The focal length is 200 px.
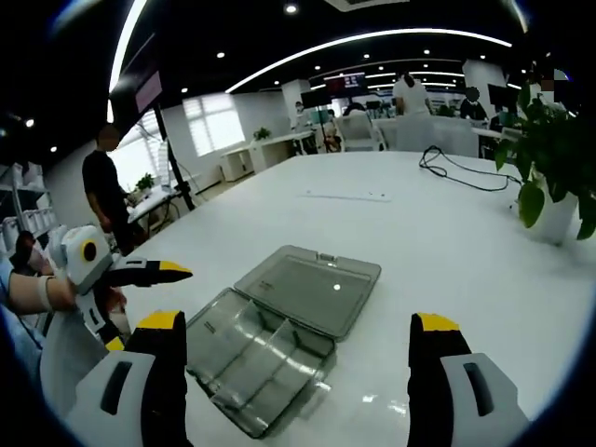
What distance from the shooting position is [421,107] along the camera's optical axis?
59.80 inches

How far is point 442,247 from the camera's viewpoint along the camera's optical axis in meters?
0.264

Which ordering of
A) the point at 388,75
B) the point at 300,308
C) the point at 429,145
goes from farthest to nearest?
the point at 388,75 → the point at 429,145 → the point at 300,308

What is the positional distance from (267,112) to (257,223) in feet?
20.412

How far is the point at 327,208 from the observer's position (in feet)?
1.588

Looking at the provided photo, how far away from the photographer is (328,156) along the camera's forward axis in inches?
41.23

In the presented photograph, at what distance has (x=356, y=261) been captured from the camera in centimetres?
25.3

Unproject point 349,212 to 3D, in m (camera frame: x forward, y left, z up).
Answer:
(0.439, -0.116, 0.034)

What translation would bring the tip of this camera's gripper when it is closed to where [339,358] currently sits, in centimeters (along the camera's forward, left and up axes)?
(4.7, -3.9, -7.7)

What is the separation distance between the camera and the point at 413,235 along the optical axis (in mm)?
312

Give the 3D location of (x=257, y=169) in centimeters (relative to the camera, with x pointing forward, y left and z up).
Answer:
(388.1, 85.0, 121.0)

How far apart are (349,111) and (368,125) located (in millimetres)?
313

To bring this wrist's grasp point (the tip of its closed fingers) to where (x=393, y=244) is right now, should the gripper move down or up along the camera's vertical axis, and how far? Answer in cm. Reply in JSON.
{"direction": "up", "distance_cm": 3.3}

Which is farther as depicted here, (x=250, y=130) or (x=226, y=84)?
(x=250, y=130)

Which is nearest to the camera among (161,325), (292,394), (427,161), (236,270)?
(161,325)

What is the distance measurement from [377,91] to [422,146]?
216.47 inches

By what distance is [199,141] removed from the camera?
13.701ft

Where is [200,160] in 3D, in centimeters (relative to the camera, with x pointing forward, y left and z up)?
(428.9, 244.6, 167.4)

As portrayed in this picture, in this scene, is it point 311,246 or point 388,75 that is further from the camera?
point 388,75

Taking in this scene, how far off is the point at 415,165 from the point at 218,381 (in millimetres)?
839

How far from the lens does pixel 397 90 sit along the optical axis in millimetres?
1590

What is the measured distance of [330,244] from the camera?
0.353 m

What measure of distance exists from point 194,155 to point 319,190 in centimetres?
472.1

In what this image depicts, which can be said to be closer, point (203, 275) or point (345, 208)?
point (203, 275)

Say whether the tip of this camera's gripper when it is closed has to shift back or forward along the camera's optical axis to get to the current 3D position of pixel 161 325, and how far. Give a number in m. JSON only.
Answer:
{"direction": "back", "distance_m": 0.058}

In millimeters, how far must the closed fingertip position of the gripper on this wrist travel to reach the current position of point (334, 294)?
106

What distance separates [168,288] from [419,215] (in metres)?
0.553
